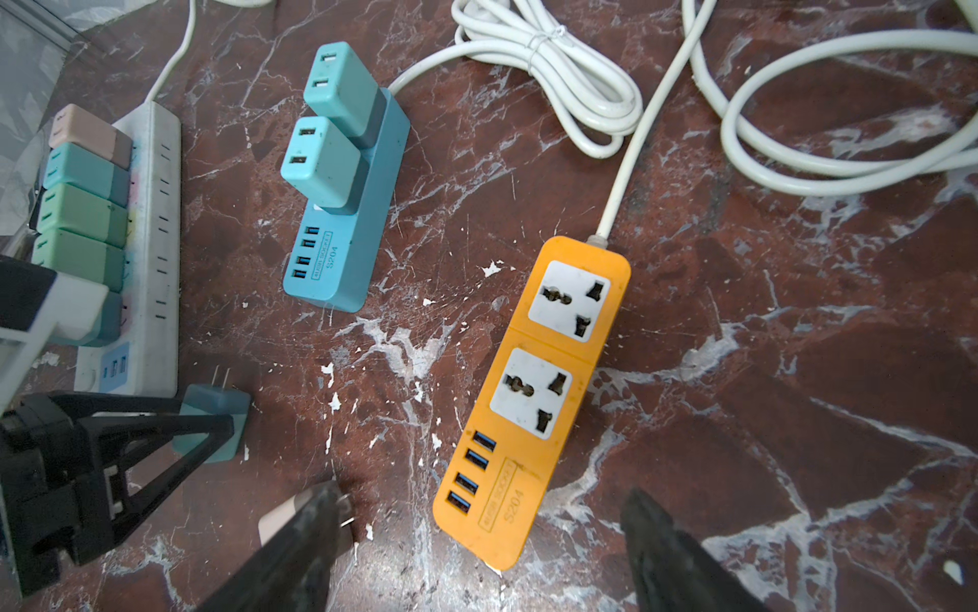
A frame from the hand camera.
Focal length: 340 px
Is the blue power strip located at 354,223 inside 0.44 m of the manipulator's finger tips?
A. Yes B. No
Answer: A
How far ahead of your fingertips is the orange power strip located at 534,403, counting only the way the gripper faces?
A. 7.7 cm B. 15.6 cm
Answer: A
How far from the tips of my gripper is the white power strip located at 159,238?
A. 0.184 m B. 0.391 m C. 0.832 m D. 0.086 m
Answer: B
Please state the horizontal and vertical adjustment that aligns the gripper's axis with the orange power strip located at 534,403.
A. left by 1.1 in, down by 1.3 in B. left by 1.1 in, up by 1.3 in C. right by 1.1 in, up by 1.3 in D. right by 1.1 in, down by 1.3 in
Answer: D
